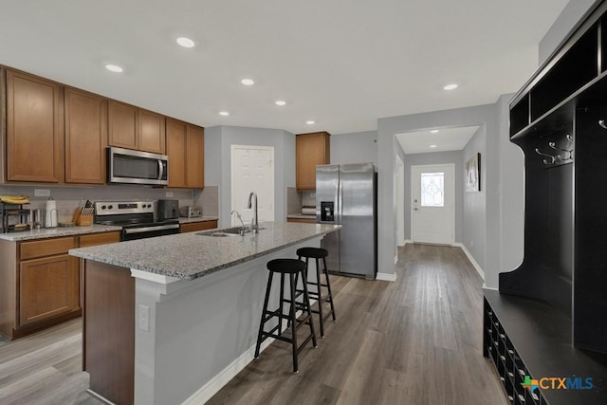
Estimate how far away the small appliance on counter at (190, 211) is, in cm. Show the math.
Opposite edges: (179, 212), (202, 212)
Physical span ≈ 38.3 cm
Apparent span = 202 - 179 = 23 px
Focal length ≈ 280 px
Depth = focal length × physical span / apparent span = 280 × 38.3 / 23 = 466.3 cm
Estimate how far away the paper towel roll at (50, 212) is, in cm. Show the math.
Opposite edges: (51, 197), (51, 227)
Physical span ≈ 32.0 cm
Apparent span = 227 - 197 = 30 px
Depth = focal length × physical span / apparent span = 280 × 32.0 / 30 = 298.7 cm
